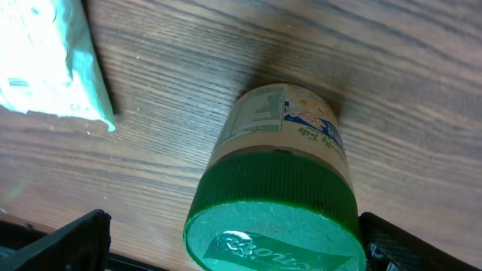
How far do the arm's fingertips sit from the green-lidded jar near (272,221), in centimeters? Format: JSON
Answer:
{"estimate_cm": 2.0}
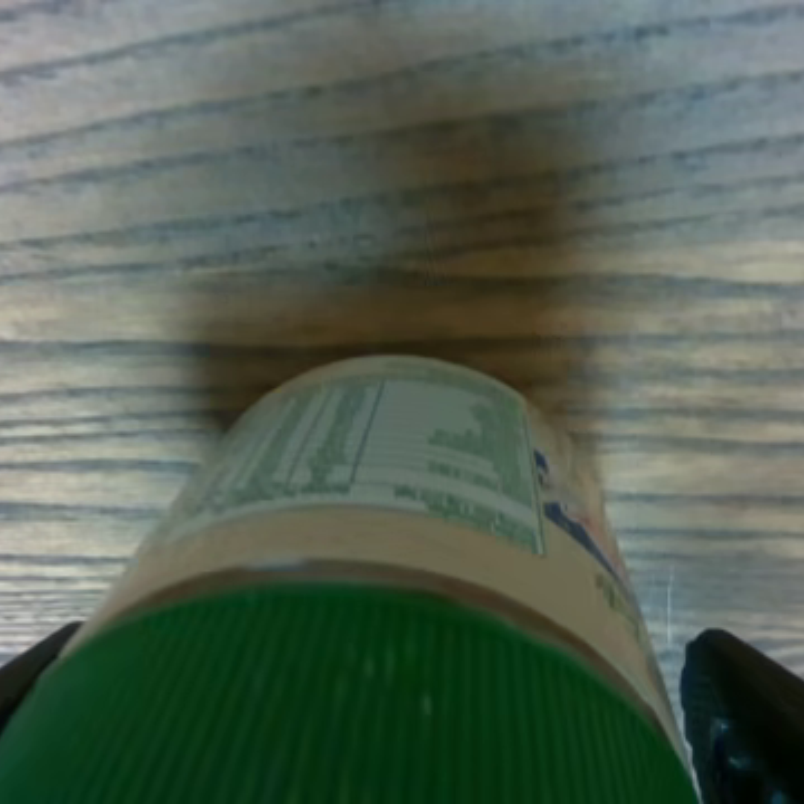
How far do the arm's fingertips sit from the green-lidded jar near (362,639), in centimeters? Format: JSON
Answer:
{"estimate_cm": 3.7}
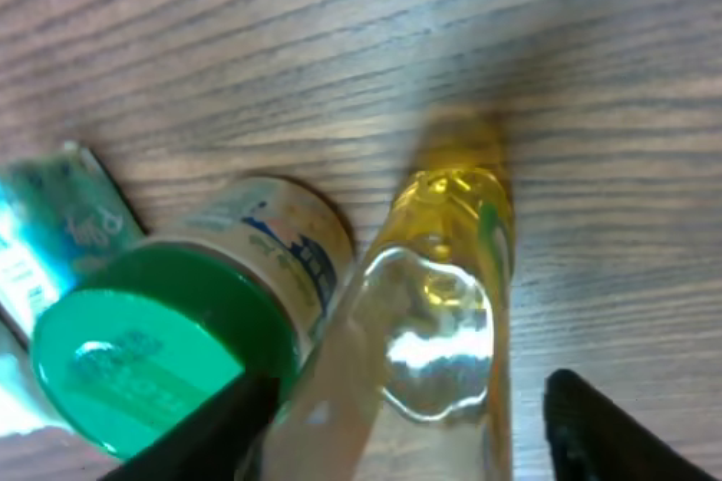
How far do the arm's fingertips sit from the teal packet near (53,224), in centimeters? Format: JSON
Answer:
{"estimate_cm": 15.0}
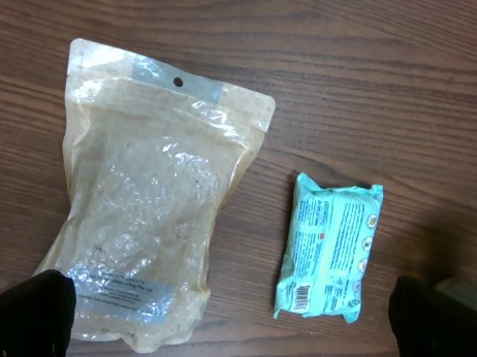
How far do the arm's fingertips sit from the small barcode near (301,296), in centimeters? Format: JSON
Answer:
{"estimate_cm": 21.6}
